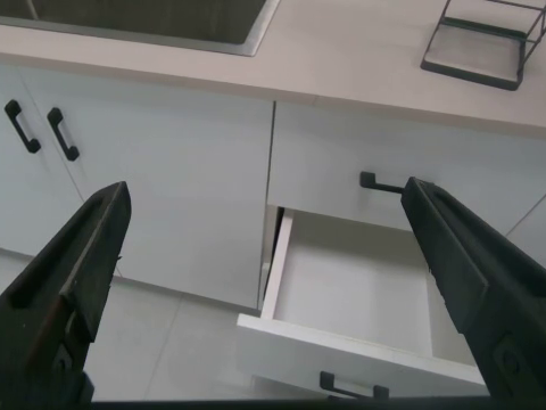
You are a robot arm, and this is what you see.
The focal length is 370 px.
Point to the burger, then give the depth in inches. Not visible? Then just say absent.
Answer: absent
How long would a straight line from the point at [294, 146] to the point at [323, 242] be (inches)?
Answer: 12.9
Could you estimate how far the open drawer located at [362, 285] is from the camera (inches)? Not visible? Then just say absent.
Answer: 27.6
